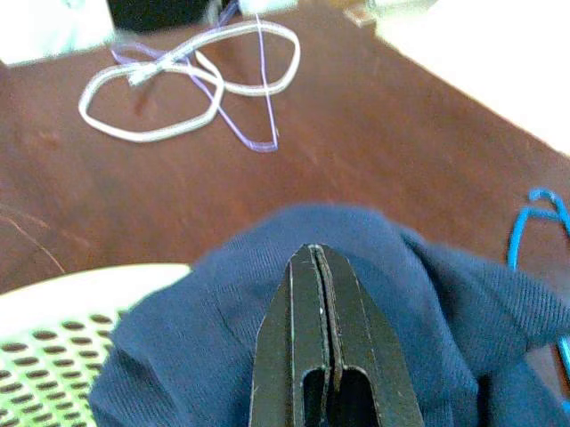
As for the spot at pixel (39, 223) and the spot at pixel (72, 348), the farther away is the spot at pixel (39, 223).
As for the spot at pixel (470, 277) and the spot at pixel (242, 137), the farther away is the spot at pixel (242, 137).
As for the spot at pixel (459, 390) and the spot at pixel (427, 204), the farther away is the spot at pixel (427, 204).
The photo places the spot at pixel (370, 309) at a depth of eight centimetres.
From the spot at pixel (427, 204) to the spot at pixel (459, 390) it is twenty-six centimetres.
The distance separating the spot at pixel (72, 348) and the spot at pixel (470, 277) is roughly eighteen centimetres.
